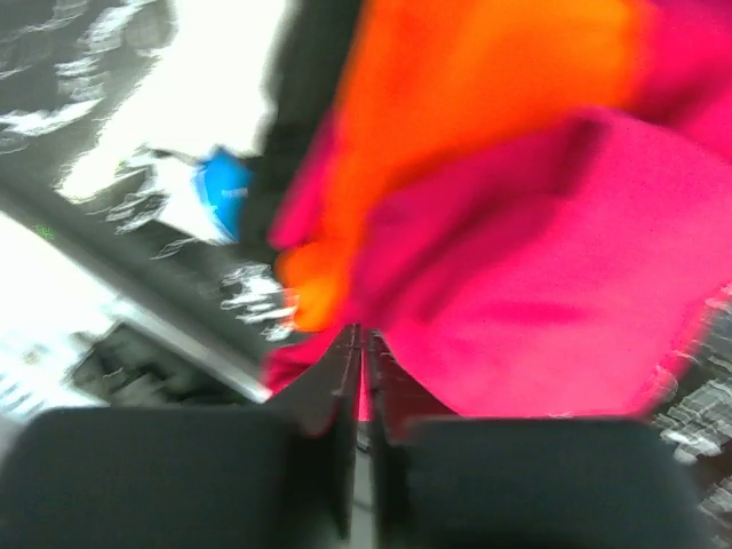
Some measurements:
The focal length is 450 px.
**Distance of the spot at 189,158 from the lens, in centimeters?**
~26.0 cm

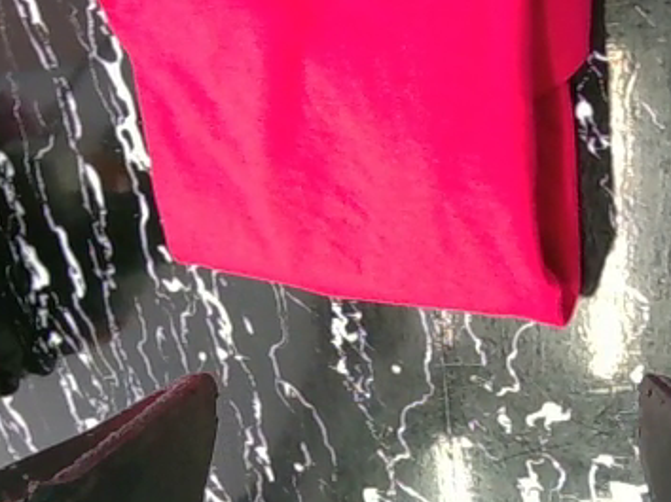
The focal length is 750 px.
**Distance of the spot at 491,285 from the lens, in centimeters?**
~26.4 cm

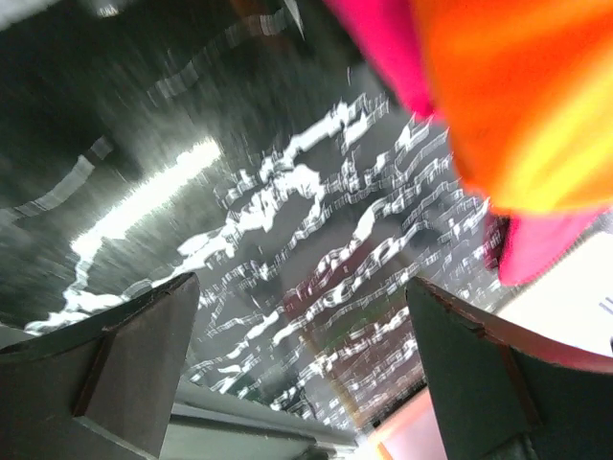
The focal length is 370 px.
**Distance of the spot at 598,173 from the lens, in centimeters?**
~9.9 cm

